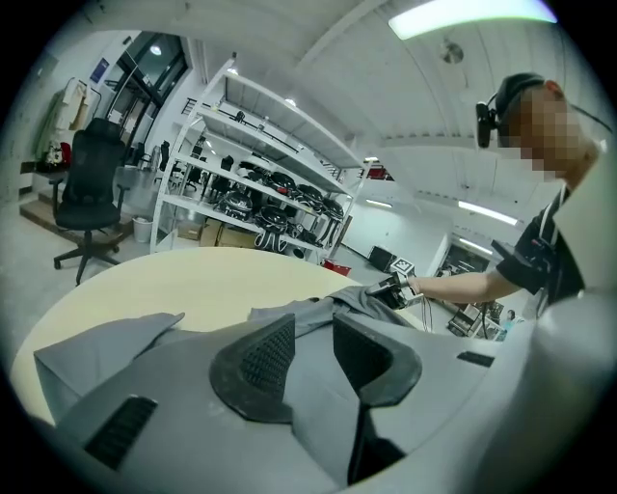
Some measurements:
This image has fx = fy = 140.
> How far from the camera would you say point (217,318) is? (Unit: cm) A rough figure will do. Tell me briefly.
From where the picture was taken, point (217,318) is about 20 centimetres away.
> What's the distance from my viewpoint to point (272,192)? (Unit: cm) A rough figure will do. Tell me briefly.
The camera sees point (272,192) at a depth of 131 centimetres.
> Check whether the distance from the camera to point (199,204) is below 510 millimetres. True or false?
False.
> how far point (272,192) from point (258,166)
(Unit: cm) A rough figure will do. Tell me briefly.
Taking depth into account, point (272,192) and point (258,166) are 29 centimetres apart.
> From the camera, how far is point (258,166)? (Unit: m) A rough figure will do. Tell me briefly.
From the viewpoint of this photo, point (258,166) is 1.25 metres away.
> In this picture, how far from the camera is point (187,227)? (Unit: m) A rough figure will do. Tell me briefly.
From the lens, point (187,227) is about 1.33 metres away.
